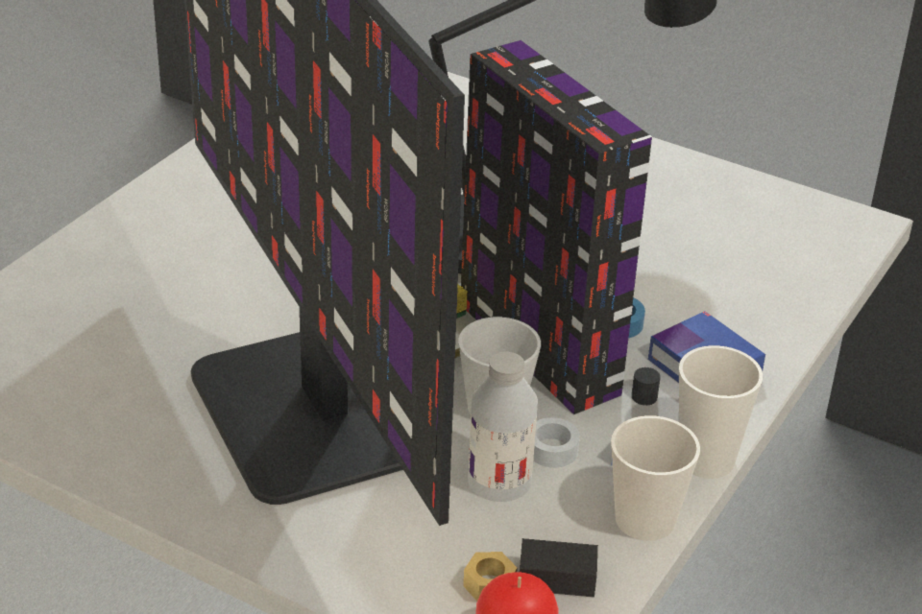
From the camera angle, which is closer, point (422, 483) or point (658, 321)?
point (422, 483)

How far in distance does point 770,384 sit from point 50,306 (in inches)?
28.59

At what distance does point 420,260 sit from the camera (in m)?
1.16

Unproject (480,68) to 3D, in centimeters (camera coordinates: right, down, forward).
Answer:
(1.8, -21.9, 151.7)

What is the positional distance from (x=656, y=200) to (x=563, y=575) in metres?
0.63

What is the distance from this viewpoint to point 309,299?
56.68 inches

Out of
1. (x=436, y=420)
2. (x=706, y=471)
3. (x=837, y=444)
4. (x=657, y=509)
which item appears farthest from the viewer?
(x=837, y=444)

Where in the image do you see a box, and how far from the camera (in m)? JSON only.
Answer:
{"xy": [553, 218], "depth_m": 1.486}

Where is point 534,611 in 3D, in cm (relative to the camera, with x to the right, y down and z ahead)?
(5.7, 23.8, 129.0)

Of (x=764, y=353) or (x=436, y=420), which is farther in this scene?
(x=764, y=353)

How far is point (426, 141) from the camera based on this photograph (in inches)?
43.12

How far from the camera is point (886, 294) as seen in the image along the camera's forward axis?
2.77 m

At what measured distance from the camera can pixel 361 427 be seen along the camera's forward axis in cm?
152.6

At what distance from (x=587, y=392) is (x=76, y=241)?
0.59m

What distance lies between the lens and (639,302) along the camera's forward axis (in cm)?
168.0

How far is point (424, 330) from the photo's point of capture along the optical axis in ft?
3.89

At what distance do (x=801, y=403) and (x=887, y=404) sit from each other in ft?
0.58

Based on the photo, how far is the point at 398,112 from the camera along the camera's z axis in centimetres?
113.2
